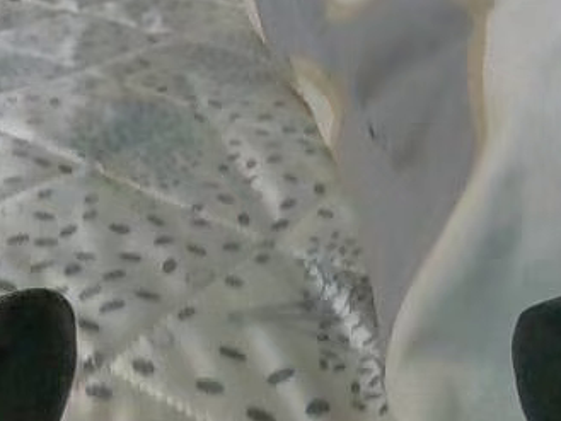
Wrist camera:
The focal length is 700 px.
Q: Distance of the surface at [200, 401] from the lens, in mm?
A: About 199 millimeters.
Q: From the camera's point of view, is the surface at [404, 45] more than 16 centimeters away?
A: Yes
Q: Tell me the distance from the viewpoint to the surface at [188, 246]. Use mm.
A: The surface at [188, 246] sits about 272 millimeters away.
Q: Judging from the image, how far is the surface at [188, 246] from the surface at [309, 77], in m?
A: That's roughly 0.137 meters.
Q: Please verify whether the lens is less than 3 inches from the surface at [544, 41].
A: No
